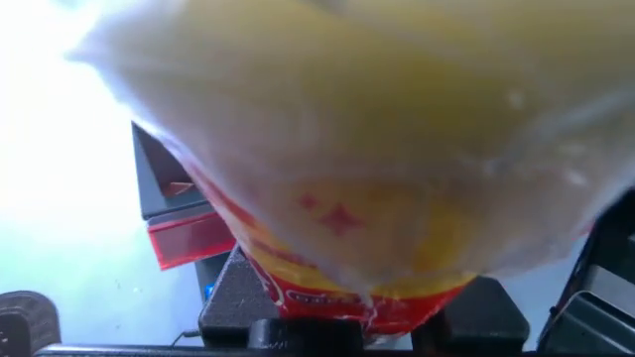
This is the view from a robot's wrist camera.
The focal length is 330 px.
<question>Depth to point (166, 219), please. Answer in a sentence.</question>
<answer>Point (166, 219) is at a depth of 26.4 cm.</answer>
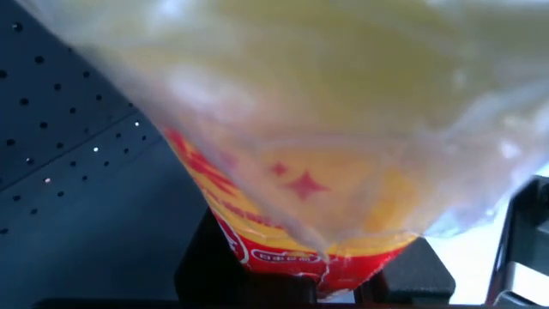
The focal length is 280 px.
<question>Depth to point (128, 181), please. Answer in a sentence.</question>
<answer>Point (128, 181) is at a depth of 30.3 cm.</answer>
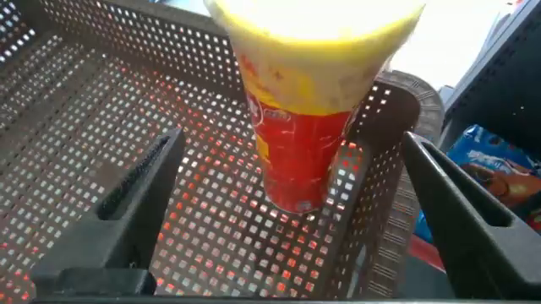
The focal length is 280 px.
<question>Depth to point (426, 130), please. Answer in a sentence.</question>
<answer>Point (426, 130) is at a depth of 21.9 cm.</answer>
